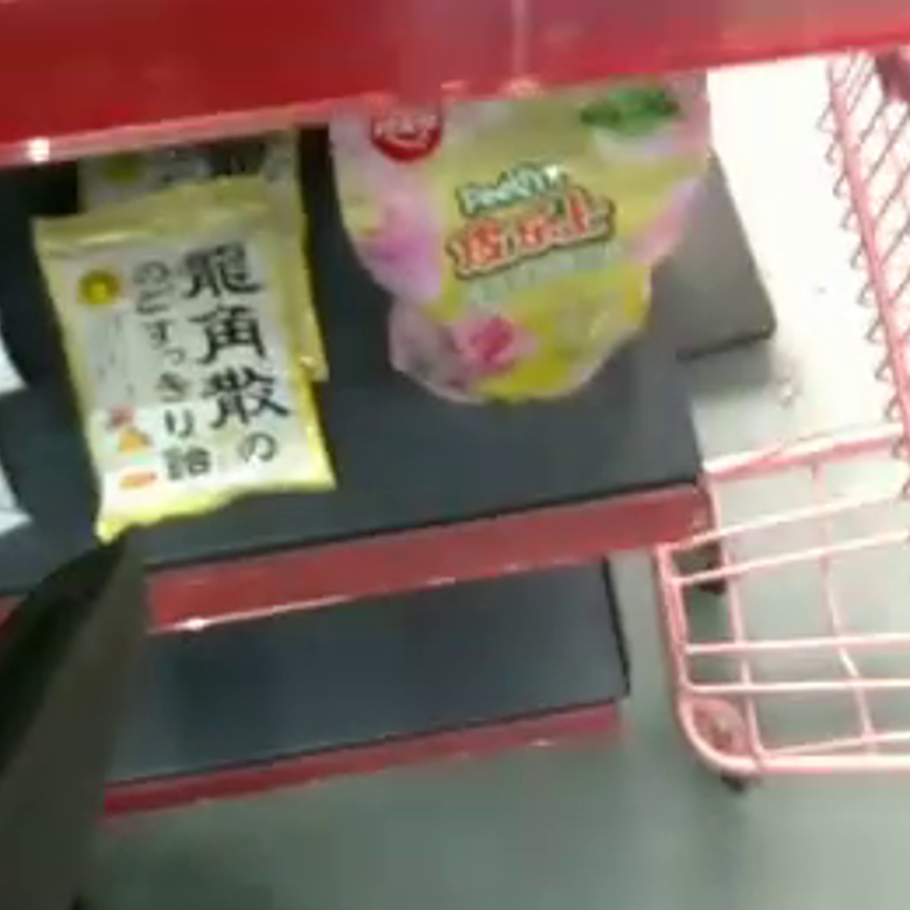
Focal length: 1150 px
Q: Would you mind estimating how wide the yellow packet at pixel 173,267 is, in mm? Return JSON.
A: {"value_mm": 122}
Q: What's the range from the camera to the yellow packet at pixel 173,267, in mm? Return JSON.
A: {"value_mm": 637}
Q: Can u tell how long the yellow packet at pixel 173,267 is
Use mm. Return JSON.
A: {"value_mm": 183}
